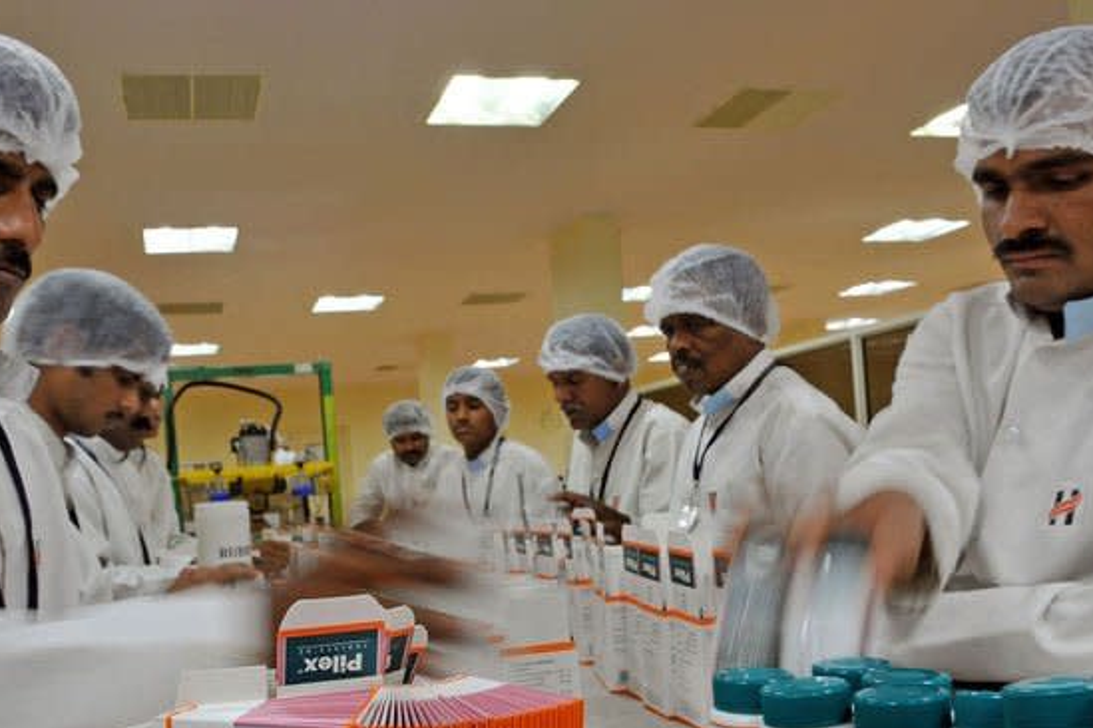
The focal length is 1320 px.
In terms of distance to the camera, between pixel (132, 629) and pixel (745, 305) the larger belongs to pixel (745, 305).
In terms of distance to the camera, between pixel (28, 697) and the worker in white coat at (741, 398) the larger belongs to the worker in white coat at (741, 398).
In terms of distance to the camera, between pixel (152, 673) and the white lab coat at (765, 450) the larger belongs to the white lab coat at (765, 450).
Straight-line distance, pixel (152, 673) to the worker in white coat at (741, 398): 1.67 m.
